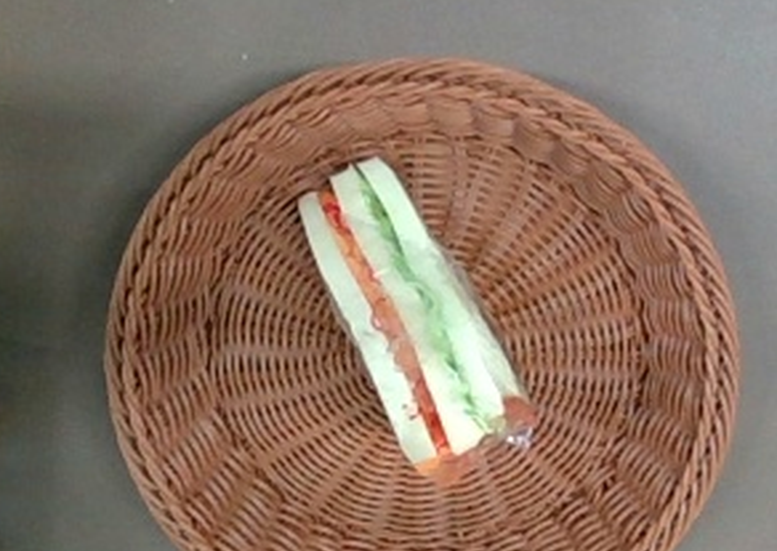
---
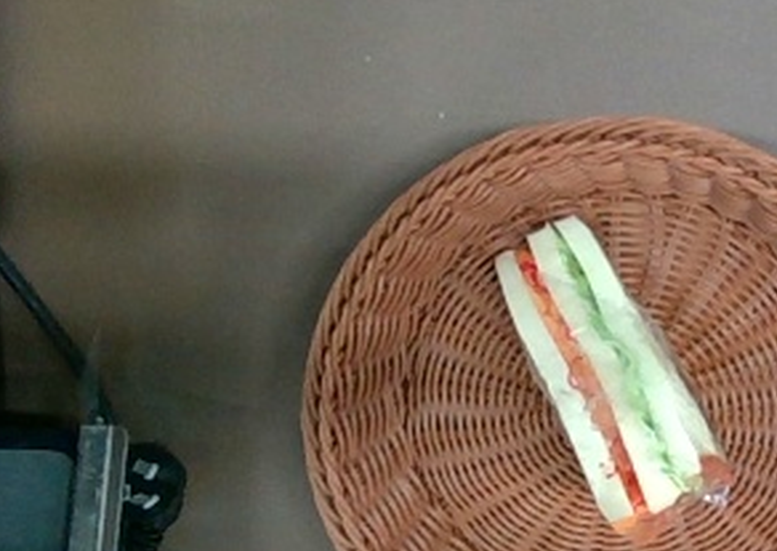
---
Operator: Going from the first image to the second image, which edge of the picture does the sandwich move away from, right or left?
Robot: Left.
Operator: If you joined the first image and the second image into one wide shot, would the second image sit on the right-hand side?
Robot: No.
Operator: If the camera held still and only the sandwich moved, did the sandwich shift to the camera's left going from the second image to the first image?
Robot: Yes.
